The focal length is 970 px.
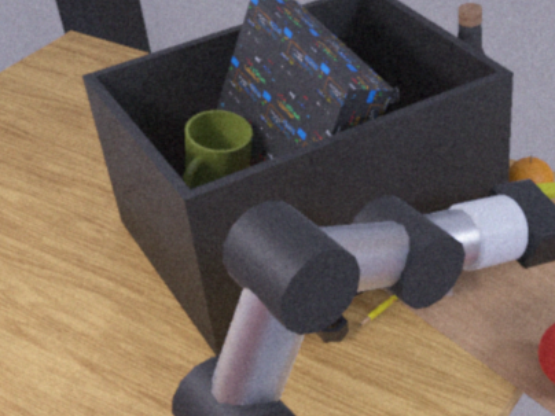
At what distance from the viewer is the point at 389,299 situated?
110.9 cm

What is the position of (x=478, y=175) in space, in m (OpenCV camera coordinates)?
(0.236, -0.039, 1.126)

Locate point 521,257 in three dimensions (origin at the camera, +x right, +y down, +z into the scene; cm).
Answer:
(25.4, 5.1, 99.6)

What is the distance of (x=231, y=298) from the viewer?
103.8 cm

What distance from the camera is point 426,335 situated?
3.502 feet

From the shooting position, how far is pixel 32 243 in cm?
128.2

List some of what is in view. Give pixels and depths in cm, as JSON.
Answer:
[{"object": "box", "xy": [296, 80], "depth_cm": 108.9}, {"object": "mug", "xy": [219, 137], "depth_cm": 118.3}]

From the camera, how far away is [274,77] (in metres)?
1.125

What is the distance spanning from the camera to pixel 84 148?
57.08 inches

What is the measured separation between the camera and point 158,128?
123.5 cm

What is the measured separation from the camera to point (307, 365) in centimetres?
105.3
